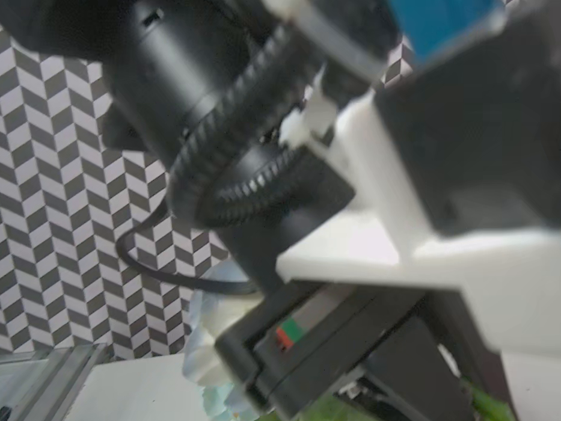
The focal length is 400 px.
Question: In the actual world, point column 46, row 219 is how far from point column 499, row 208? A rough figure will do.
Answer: Approximately 646 mm

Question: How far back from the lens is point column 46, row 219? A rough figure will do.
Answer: Approximately 604 mm

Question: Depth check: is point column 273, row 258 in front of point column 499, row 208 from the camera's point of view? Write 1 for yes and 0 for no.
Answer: 0

